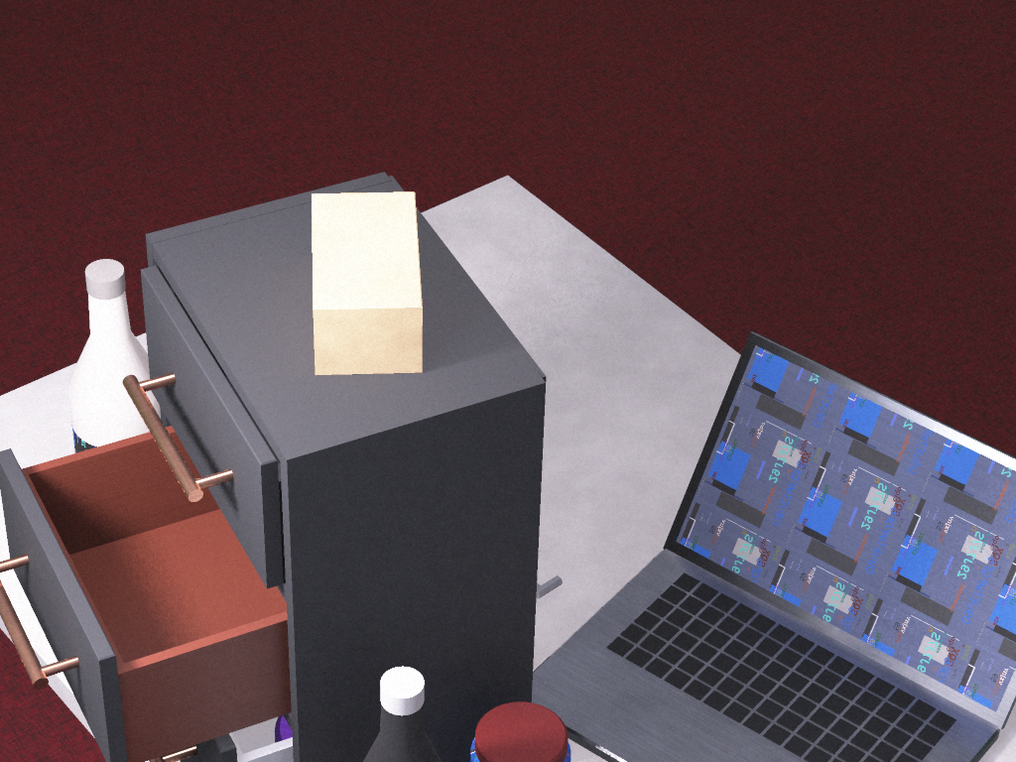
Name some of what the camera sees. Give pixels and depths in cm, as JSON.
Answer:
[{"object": "laptop", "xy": [810, 590], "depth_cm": 210.3}]

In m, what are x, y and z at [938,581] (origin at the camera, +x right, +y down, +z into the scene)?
(0.345, 0.161, 2.047)

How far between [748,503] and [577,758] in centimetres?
27.4

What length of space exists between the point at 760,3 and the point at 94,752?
1.86 m

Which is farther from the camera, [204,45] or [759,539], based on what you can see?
[204,45]

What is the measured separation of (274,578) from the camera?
1.75 m

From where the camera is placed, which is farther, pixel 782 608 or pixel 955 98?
pixel 955 98

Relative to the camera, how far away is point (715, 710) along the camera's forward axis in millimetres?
2029

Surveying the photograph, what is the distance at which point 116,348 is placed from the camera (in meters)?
2.00

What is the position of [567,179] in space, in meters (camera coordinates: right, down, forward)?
(0.087, -0.299, 3.776)

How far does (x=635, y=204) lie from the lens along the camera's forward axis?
373.1 centimetres

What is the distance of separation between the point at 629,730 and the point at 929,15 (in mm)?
2382

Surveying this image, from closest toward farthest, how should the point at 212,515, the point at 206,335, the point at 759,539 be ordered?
the point at 206,335, the point at 212,515, the point at 759,539

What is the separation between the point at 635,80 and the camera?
3981 mm

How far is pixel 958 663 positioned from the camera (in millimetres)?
2039

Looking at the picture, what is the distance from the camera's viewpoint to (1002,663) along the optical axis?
202.1cm

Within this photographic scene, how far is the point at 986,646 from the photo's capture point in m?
2.03

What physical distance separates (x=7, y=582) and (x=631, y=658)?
52.6 centimetres
